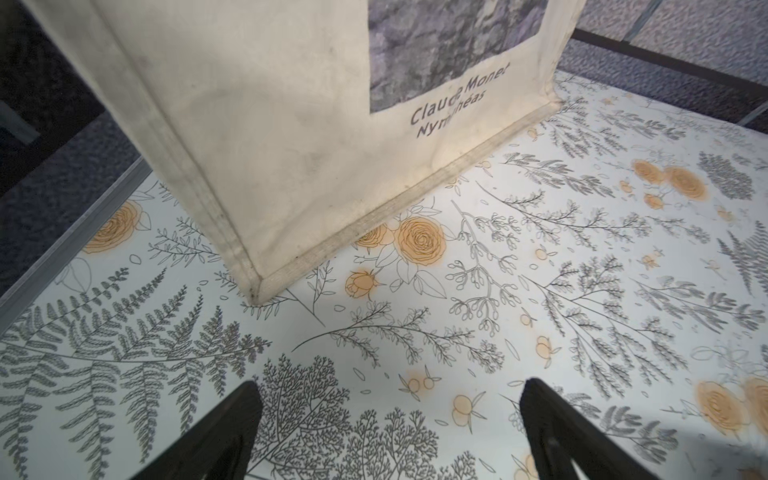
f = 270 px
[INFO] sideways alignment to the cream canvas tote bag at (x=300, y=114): Left by 3.9 centimeters
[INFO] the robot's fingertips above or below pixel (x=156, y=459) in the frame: Above
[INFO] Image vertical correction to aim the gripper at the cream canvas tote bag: Up
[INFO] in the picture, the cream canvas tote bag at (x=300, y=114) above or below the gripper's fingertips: Above
